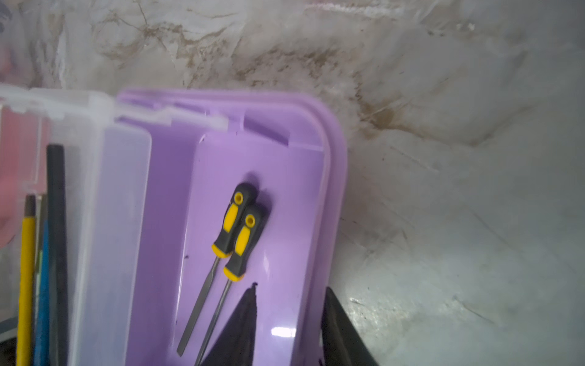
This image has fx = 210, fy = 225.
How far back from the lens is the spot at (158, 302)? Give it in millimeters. Around 182 mm
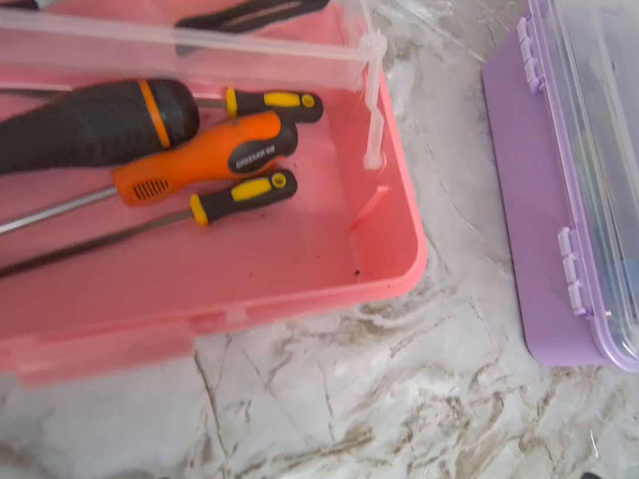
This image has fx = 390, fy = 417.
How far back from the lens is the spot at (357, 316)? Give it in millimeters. Around 240 mm
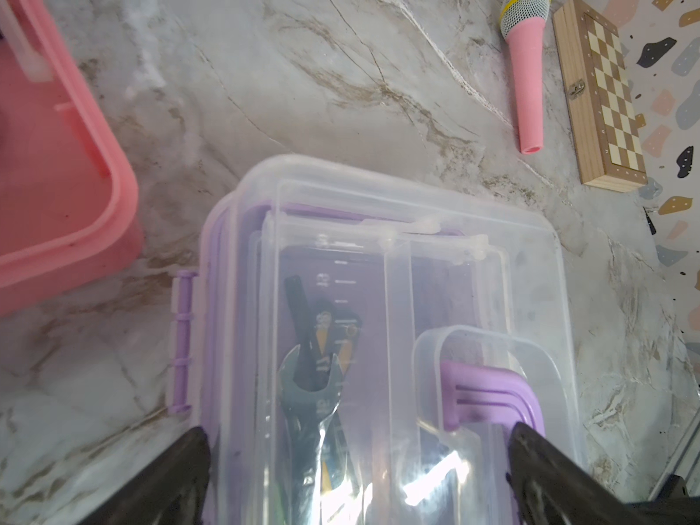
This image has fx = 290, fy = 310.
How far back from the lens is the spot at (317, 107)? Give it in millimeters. Around 233 mm
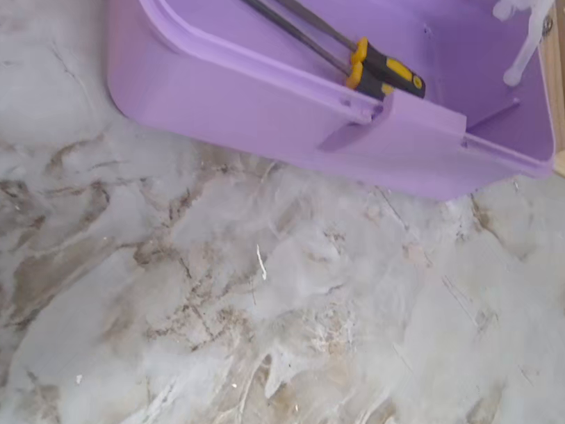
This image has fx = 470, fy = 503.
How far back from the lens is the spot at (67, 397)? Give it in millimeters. Around 182 mm
